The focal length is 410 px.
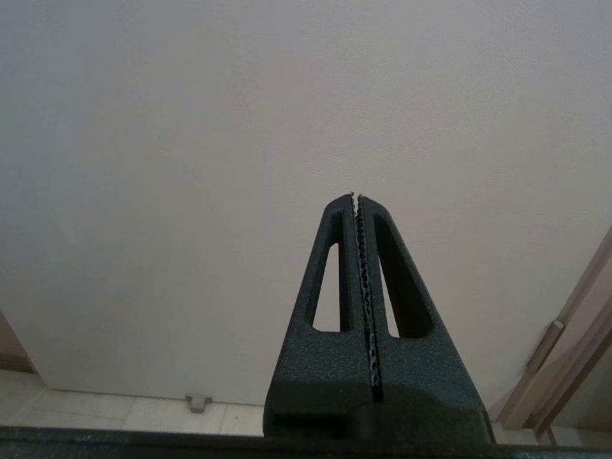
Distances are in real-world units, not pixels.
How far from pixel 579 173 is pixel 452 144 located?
0.148 meters

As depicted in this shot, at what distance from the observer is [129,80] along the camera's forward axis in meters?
0.386

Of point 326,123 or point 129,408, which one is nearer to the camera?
point 326,123

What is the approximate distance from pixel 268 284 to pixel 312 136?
244mm

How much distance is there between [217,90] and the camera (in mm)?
385

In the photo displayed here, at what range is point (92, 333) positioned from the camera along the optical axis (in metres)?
0.679

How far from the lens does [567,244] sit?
0.490 meters

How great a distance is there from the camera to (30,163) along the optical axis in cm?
45.0

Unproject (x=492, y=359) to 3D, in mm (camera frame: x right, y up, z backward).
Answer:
(298, -208, -642)

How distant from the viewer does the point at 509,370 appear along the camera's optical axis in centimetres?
65.7

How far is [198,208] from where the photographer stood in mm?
486

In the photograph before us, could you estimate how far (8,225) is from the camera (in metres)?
0.514

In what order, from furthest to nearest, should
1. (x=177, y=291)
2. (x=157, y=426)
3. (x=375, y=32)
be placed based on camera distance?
(x=157, y=426) > (x=177, y=291) > (x=375, y=32)

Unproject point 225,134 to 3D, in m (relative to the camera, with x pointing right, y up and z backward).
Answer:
(-0.080, 0.096, -0.416)

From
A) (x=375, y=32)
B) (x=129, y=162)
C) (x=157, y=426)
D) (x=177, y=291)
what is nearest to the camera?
(x=375, y=32)

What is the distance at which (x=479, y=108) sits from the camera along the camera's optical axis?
0.387 meters

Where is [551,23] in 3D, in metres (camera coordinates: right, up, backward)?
(0.206, 0.173, -0.335)

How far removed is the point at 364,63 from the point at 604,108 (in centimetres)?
23.4

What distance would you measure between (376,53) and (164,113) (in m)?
0.210

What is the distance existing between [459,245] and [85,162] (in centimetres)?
44.5

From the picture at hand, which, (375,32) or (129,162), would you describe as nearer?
(375,32)

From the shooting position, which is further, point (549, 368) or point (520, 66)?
point (549, 368)

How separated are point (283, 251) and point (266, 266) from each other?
39 millimetres
